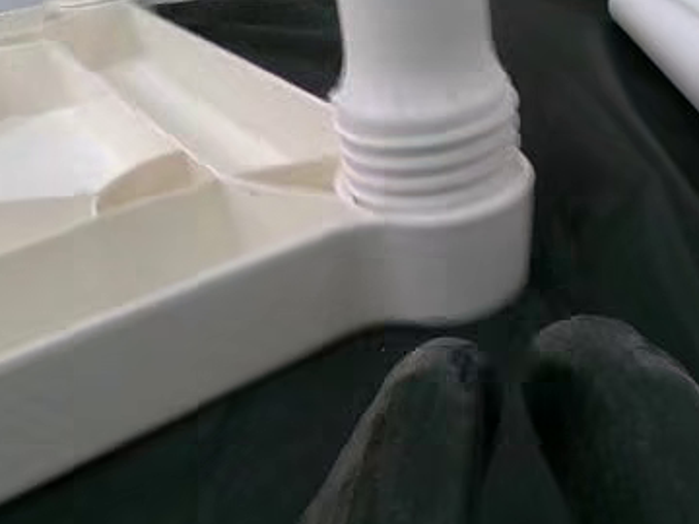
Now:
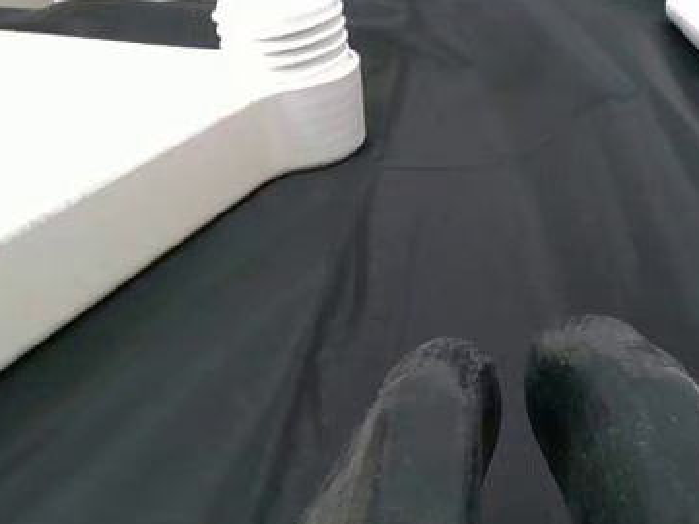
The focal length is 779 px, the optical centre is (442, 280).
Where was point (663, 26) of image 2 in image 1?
[608, 28]
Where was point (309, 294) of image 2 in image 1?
hidden
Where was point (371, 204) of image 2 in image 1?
hidden
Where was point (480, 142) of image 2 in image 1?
hidden
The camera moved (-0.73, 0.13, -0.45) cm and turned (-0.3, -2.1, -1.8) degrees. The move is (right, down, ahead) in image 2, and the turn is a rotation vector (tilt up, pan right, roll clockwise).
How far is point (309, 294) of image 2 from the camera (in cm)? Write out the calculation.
Match in image 1: hidden, so can't triangulate
Depth ≈ 21.5 cm
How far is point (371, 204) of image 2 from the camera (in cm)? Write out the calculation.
Match in image 1: hidden, so can't triangulate
Depth ≈ 25.6 cm
